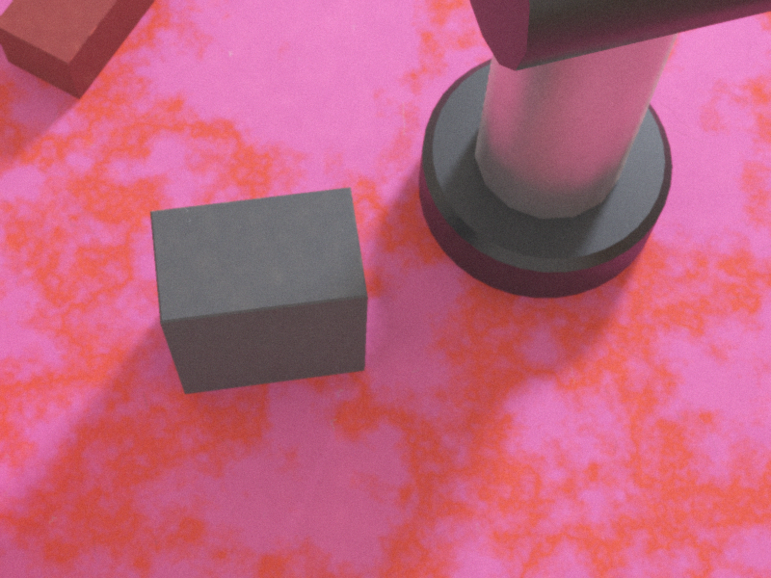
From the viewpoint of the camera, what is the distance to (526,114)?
473 mm

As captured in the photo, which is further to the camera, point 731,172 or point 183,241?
point 731,172

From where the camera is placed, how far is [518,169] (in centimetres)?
50.7

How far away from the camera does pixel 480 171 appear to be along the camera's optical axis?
0.54 metres

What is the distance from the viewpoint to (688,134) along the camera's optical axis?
23.31 inches

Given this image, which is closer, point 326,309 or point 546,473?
point 326,309

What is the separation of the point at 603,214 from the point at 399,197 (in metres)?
0.09

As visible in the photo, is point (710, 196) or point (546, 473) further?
point (710, 196)

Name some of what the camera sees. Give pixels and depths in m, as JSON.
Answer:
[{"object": "box", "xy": [261, 289], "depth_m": 0.472}]

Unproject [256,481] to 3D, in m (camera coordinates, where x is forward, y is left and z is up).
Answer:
(0.528, 0.050, -0.074)

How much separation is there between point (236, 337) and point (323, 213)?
55mm

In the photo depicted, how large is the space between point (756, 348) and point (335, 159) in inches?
7.54

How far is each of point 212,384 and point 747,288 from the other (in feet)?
0.73

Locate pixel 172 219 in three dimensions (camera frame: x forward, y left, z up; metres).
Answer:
(0.482, 0.075, 0.025)

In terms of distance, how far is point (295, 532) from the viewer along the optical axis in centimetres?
52.1

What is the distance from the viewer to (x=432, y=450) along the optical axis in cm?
53.5

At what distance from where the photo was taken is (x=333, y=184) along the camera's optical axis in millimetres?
578

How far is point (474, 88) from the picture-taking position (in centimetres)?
55.8
